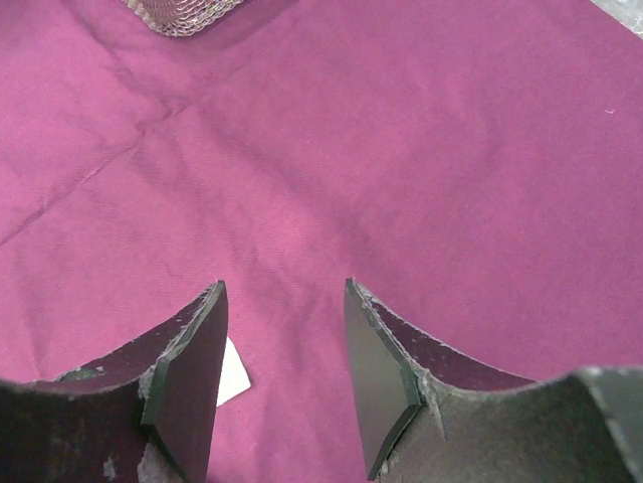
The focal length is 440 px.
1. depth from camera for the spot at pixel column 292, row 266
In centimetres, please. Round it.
28 cm
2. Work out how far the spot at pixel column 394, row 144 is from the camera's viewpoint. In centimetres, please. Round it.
31 cm
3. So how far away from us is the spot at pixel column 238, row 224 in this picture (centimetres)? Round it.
29 cm
